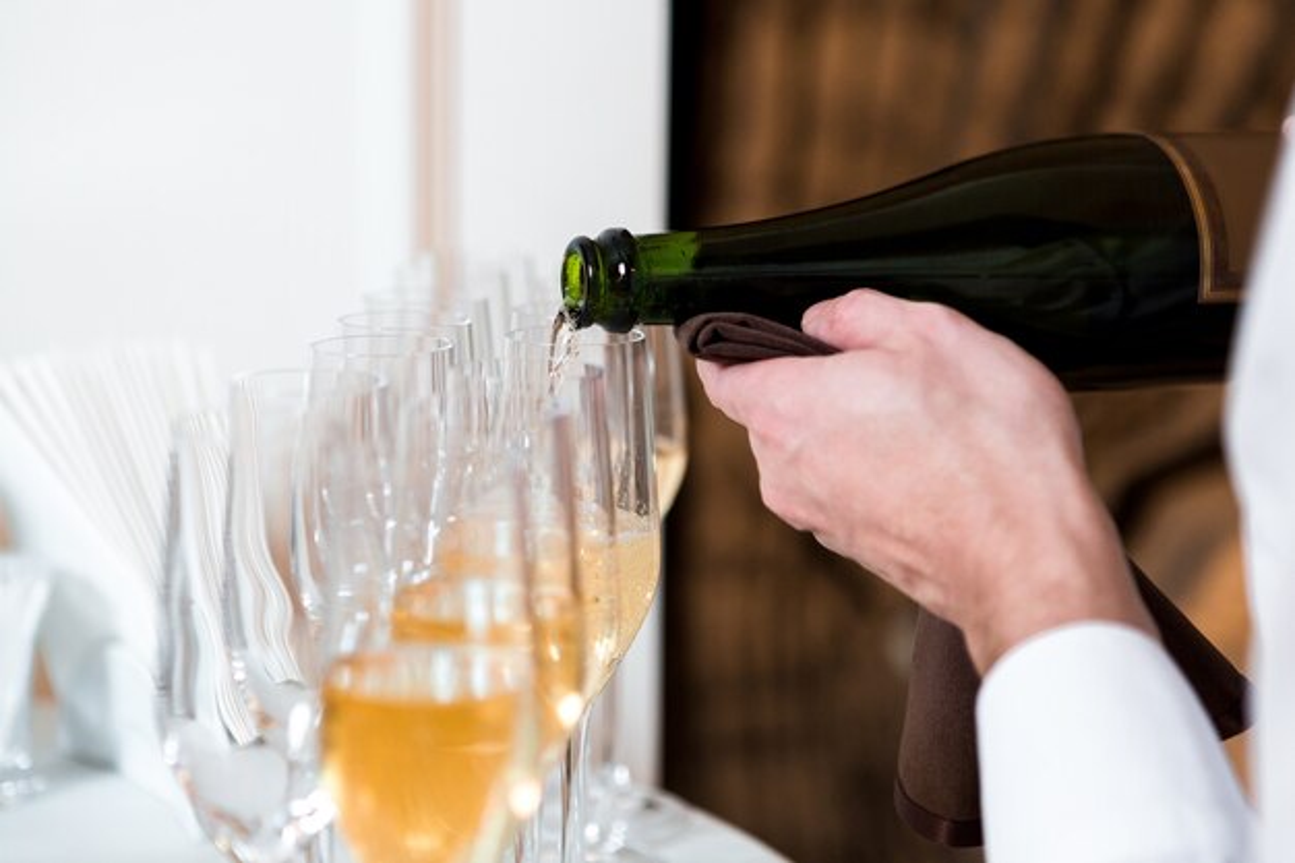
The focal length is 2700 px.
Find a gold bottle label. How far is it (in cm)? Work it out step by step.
Location: (1223, 201)
Endpoints: (1221, 133), (1227, 301)
Size in the image = sqrt((1227 - 1221)**2 + (301 - 133)**2) = 168 px
Real size ~ 5.5 cm
Depth = focal length * real size / size in the image = 2700 * 5.5 / 168 = 88.4 cm
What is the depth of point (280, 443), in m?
0.772
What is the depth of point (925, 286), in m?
0.906
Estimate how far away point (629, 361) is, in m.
0.821
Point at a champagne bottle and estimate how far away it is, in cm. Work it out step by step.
Location: (989, 257)
Endpoints: (561, 276), (1250, 239)
Size in the image = sqrt((1250 - 561)**2 + (276 - 239)**2) = 690 px
Real size ~ 23.0 cm
Depth = focal length * real size / size in the image = 2700 * 23.0 / 690 = 90.0 cm
